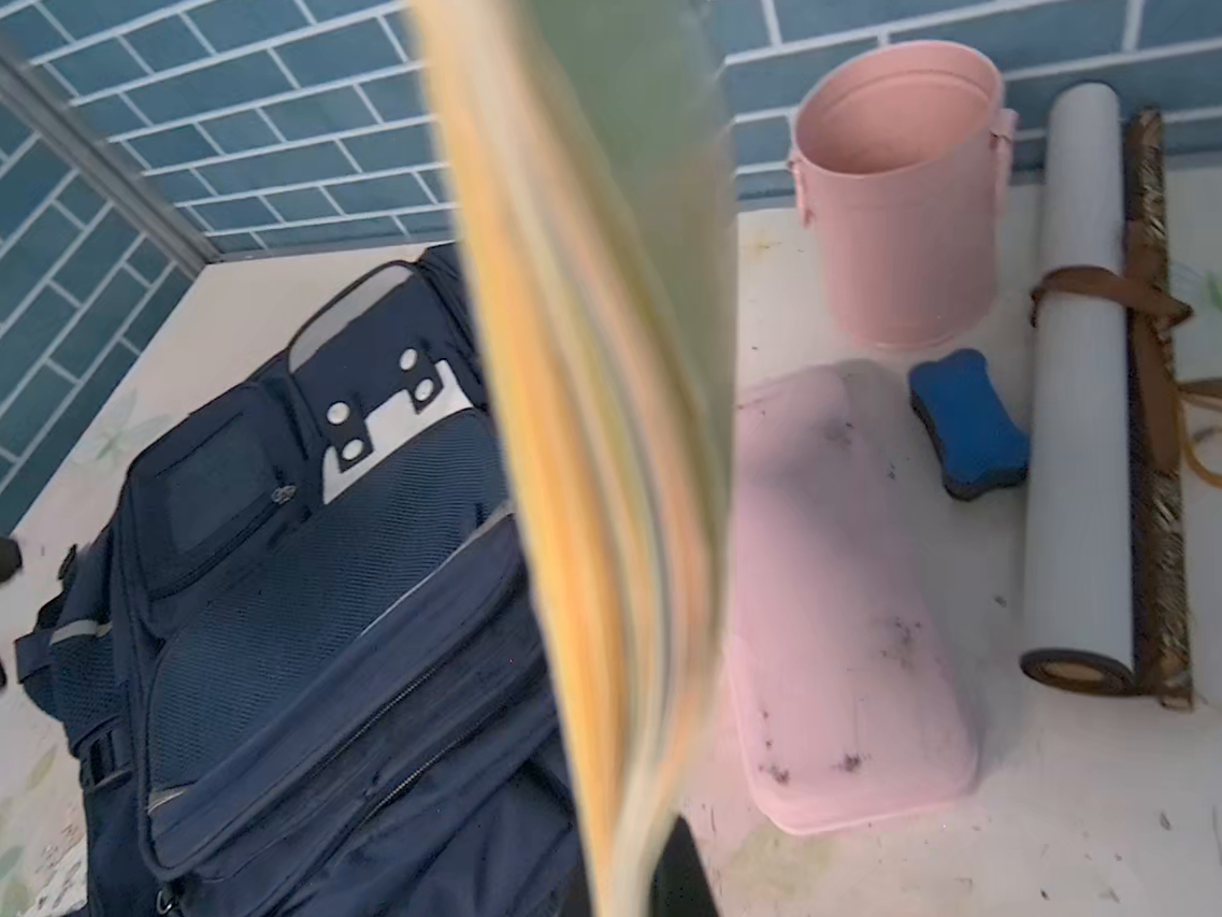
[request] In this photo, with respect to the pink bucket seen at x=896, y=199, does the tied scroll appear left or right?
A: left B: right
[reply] B
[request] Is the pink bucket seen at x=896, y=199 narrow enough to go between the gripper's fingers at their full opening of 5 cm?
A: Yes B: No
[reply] B
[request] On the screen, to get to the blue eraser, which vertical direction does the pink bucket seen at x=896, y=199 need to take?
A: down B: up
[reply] A
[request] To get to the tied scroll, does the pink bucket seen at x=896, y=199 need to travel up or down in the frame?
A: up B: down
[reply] B
